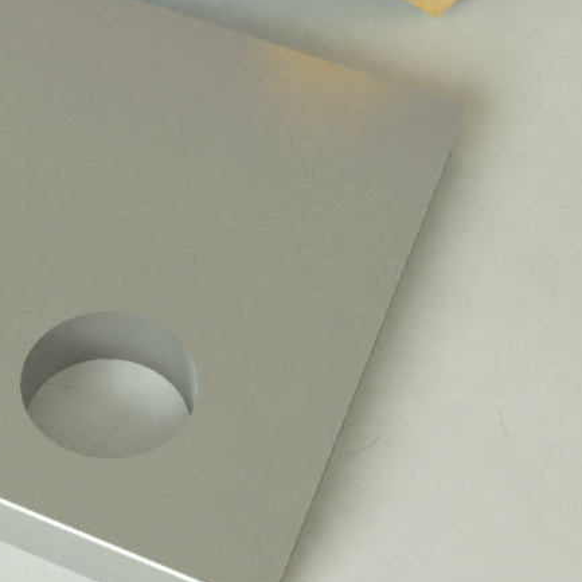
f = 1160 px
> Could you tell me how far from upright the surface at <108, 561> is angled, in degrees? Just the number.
0
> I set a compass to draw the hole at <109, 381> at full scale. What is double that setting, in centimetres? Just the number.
4
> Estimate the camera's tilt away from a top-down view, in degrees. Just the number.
40
